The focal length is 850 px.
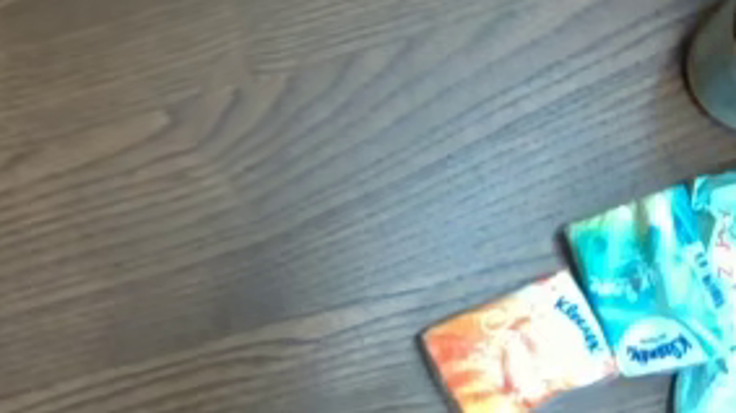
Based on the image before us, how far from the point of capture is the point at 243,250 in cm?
42.1

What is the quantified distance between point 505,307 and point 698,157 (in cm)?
12.7

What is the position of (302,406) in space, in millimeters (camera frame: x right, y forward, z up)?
(-32, 409, -97)

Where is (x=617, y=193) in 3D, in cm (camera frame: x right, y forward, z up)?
(12.0, 42.7, 0.7)

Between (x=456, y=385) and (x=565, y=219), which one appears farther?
(x=565, y=219)

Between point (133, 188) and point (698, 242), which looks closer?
point (698, 242)

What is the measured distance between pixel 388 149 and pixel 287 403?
0.444 feet

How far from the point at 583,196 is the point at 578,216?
0.01 meters

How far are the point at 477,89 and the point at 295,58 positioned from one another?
94 millimetres

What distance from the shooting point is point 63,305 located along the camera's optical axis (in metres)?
0.42

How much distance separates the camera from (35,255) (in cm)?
42.0

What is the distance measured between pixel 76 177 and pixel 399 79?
0.17 meters

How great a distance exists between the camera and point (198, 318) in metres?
0.42

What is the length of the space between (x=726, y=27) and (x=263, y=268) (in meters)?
0.24

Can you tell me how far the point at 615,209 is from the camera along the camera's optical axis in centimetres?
42.3

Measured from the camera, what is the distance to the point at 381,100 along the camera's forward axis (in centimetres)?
43.3

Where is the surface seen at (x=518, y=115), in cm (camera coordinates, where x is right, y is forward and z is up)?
(7.4, 43.2, 4.6)

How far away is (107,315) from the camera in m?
0.42

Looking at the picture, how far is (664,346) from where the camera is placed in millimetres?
381

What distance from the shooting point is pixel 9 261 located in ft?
1.38

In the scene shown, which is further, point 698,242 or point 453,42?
point 453,42
